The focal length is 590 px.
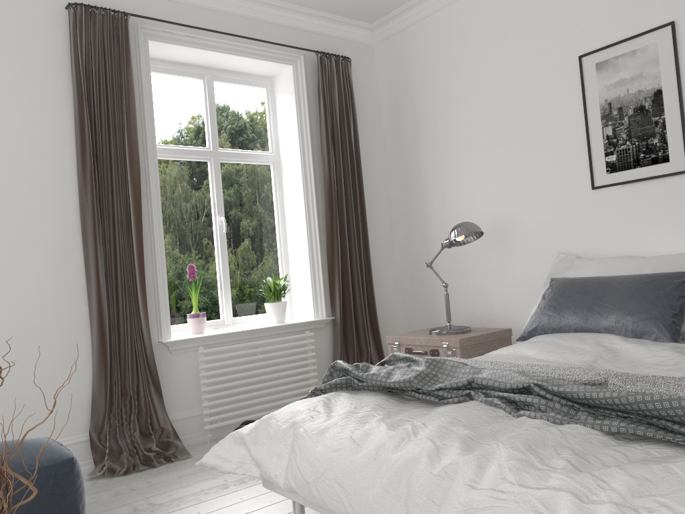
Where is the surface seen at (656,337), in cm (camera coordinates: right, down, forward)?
(139, 36, 263)

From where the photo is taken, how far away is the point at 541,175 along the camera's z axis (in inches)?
151

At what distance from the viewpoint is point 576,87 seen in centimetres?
360

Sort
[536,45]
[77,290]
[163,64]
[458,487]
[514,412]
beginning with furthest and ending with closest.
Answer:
1. [163,64]
2. [536,45]
3. [77,290]
4. [514,412]
5. [458,487]

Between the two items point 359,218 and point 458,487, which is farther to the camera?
point 359,218

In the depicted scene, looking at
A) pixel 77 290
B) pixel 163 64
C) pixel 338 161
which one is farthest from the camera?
pixel 338 161

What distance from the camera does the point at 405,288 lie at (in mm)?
4864

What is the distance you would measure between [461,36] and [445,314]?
2044 millimetres

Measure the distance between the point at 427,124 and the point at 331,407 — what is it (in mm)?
2972

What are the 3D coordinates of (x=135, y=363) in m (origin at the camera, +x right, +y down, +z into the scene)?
(-1.23, 0.63, 3.51)

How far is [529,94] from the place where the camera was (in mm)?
3860

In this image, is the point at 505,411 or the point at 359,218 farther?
the point at 359,218

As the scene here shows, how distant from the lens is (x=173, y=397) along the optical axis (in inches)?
147

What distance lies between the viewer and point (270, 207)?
4.68 m

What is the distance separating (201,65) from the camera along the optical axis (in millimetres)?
4362

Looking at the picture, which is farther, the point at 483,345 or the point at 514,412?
the point at 483,345

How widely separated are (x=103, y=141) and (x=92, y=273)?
2.58 feet

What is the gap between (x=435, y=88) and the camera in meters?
4.50

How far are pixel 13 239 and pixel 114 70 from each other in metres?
1.16

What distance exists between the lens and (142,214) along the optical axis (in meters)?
3.69

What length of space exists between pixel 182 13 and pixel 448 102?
196 cm

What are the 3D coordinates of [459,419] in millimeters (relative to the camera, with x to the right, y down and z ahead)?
(348, 481, 1759)

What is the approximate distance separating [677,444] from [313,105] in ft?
12.0
